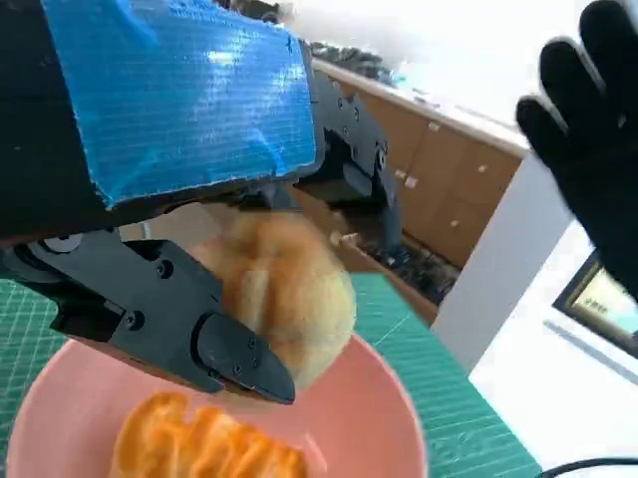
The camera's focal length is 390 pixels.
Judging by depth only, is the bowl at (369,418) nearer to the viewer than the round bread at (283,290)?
nope
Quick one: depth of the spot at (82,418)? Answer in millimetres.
~198 mm
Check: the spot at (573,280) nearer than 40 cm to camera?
nope
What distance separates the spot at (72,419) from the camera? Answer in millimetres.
~191 mm
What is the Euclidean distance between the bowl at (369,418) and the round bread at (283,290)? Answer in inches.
~7.1 in
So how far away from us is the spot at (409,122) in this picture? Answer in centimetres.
~177.5 cm
